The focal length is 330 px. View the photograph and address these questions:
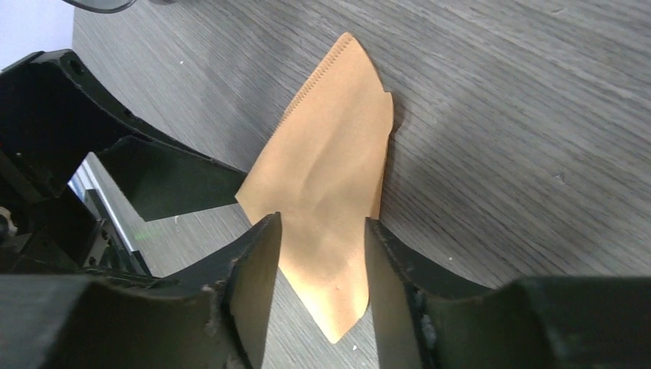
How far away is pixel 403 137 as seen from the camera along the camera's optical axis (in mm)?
146

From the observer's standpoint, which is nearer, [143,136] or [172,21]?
[143,136]

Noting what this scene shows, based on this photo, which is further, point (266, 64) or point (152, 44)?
point (152, 44)

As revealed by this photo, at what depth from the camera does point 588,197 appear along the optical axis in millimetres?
107

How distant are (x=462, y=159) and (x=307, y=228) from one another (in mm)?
92

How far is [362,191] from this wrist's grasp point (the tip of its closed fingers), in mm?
28

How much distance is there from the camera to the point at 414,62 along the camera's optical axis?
0.457ft

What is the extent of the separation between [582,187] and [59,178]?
0.697ft

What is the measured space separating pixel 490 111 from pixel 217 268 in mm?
108

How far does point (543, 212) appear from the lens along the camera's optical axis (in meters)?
0.115

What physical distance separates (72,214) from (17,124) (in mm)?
54

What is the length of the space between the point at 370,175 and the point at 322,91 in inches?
2.03

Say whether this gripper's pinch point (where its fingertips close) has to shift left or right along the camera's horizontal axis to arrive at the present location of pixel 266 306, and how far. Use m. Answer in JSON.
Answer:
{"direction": "left", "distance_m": 0.019}

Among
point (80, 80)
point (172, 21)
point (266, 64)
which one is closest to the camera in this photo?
point (80, 80)

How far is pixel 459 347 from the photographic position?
53mm

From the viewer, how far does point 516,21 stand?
114 millimetres

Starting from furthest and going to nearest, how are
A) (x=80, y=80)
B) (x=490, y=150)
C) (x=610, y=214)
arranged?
(x=80, y=80)
(x=490, y=150)
(x=610, y=214)

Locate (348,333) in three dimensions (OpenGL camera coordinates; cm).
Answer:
(1.1, -8.0, -18.0)

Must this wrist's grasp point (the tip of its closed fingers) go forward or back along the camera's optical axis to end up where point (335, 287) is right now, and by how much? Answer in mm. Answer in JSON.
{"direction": "forward", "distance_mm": 30}

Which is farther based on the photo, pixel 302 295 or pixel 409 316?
pixel 302 295

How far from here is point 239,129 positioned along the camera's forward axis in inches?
8.69

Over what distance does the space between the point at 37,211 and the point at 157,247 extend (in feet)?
0.613

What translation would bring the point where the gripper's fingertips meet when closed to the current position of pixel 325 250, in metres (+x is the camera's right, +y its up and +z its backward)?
(0.002, -0.019, -0.031)

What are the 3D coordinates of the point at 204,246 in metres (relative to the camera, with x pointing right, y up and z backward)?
(-0.100, -0.049, -0.268)

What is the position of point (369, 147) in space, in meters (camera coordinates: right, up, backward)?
(0.020, 0.018, -0.157)

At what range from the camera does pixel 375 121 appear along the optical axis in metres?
0.153

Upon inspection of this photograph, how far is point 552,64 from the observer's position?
109 millimetres
